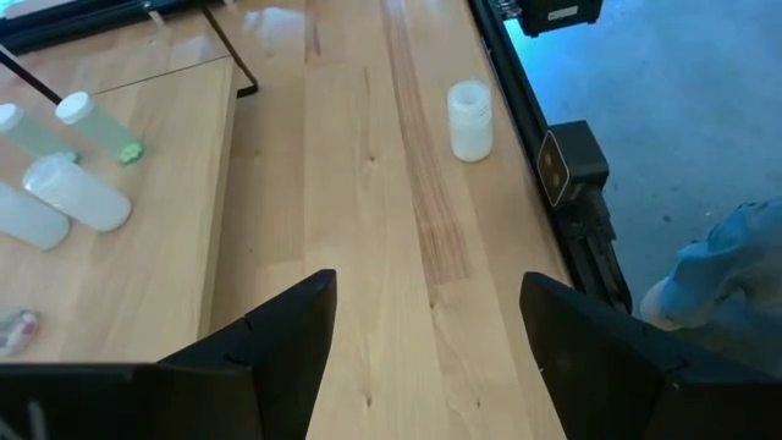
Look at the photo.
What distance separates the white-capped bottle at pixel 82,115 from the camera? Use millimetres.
307 millimetres
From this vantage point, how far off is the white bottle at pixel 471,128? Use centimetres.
29.8 centimetres
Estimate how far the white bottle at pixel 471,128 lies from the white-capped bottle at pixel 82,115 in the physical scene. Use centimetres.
30.3 centimetres
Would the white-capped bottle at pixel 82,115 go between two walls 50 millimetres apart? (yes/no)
yes
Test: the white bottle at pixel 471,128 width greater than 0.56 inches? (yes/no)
yes
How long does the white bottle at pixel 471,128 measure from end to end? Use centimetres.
6.5 centimetres
